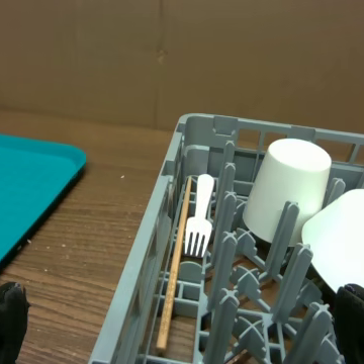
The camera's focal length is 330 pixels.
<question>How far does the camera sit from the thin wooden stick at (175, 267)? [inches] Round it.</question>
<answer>The thin wooden stick at (175, 267) has a depth from the camera of 12 inches.</answer>
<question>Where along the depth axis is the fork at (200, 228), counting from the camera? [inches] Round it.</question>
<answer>The fork at (200, 228) sits 13 inches from the camera.</answer>
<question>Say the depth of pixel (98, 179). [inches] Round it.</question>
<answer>Pixel (98, 179) has a depth from the camera of 18 inches.</answer>
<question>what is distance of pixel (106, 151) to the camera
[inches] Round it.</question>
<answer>Seen from the camera, pixel (106, 151) lies at a depth of 21 inches.</answer>
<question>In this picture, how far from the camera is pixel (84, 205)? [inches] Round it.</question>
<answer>Looking through the camera, pixel (84, 205) is about 16 inches away.</answer>
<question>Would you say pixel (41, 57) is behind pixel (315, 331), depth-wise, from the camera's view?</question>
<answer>yes</answer>
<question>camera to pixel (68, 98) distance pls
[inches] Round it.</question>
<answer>In this image, the depth of pixel (68, 98) is roughly 24 inches.</answer>
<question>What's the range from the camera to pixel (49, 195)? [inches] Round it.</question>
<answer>In camera coordinates, pixel (49, 195) has a depth of 16 inches.</answer>
